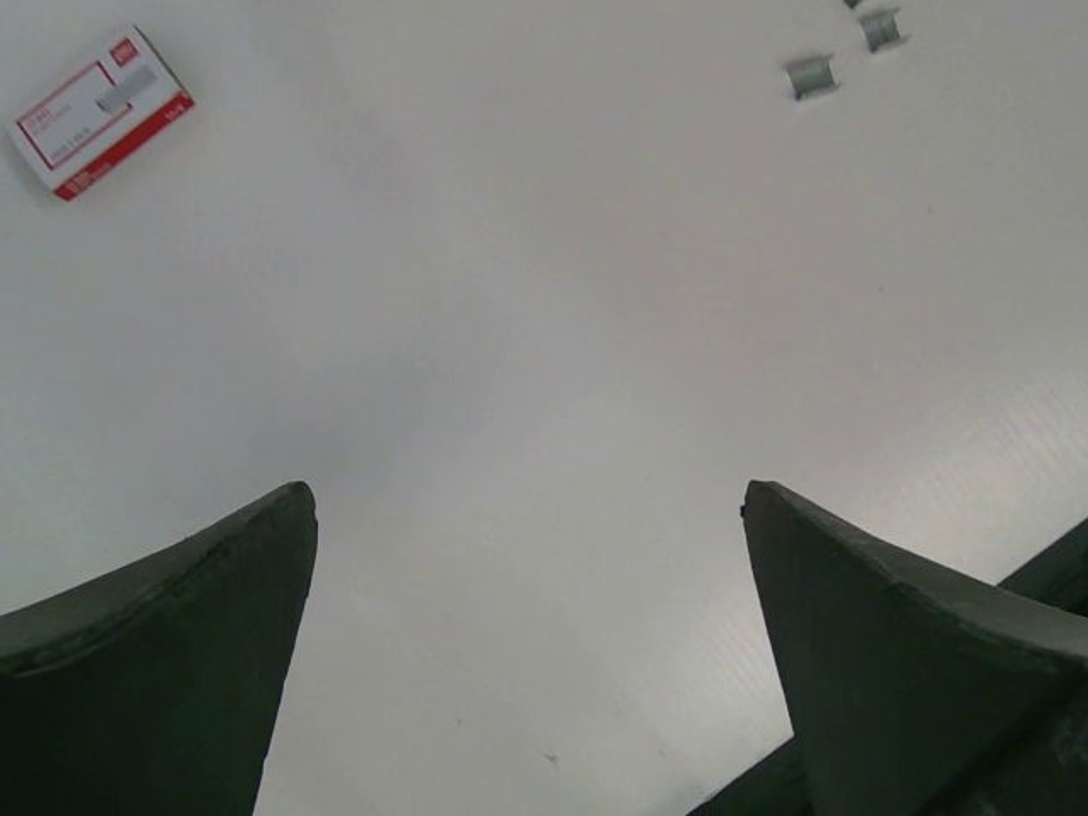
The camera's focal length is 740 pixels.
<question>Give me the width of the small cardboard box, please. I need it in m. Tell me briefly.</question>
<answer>Measured across, the small cardboard box comes to 0.040 metres.</answer>
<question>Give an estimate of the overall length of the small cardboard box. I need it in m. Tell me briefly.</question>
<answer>The physical length of the small cardboard box comes to roughly 0.068 metres.</answer>
